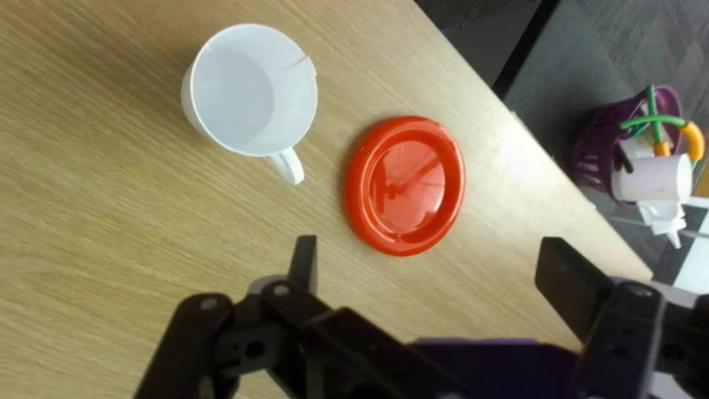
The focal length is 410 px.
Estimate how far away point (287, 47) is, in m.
0.240
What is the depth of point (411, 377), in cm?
7.4
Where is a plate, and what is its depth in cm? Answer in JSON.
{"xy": [407, 186], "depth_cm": 38.8}
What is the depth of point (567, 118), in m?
0.721
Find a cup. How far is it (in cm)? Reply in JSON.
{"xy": [250, 94], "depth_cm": 29.8}
